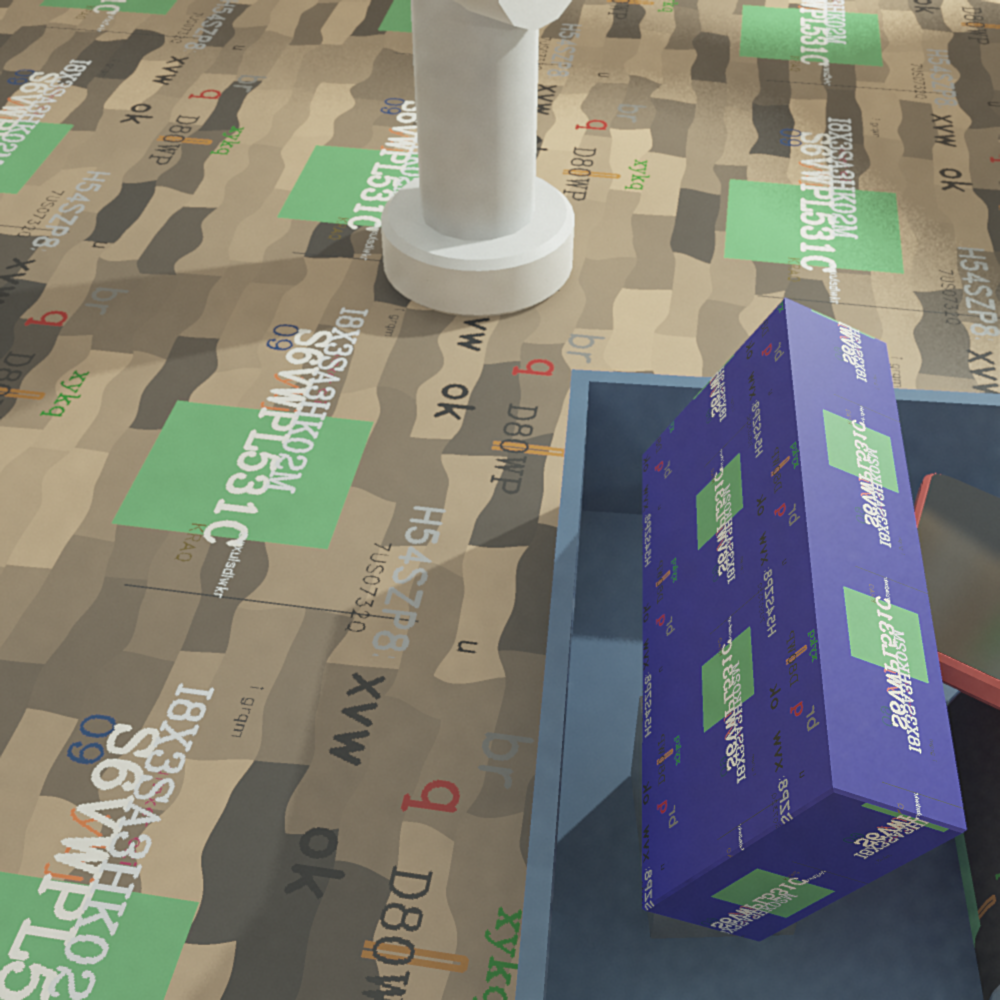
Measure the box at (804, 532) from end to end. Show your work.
True size ≈ 18.6 cm
Opposite edges: (804, 306), (804, 917)
Size in the image = 917 - 306 = 611 px
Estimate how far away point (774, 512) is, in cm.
38.3
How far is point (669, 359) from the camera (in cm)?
67.0
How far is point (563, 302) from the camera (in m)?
0.71
